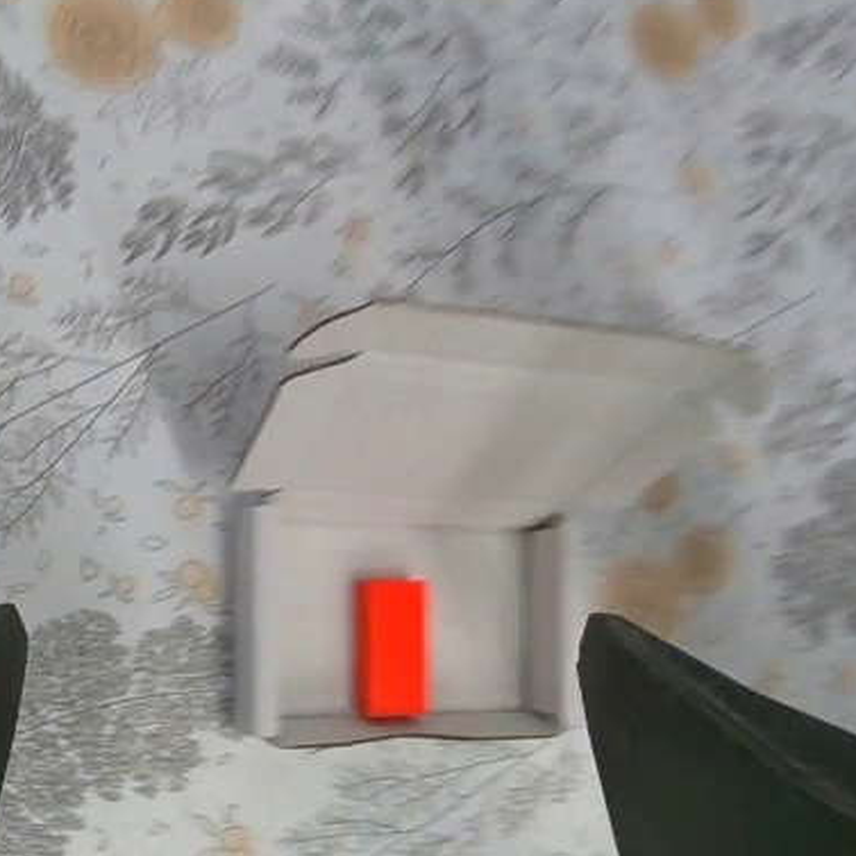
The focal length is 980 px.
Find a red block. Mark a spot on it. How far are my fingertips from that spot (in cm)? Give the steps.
Where the fingertips would meet: at (306, 628), depth ~ 14.9 cm
Red block: at (391, 598), depth ~ 36.4 cm
Ahead = object depth - fingertip depth = 36.4 - 14.9 = 21.5 cm
Right of the fingertips ~ 2.9 cm
Down from the fingertips ~ 1.6 cm
Total distance = sqrt(ahead**2 + right**2 + down**2) = sqrt(21.5**2 + 2.9**2 + 1.6**2) = 21.8 cm
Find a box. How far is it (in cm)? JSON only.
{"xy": [466, 425], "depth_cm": 31.8}
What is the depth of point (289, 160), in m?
0.383
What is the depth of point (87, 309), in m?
0.350
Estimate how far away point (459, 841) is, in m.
0.383
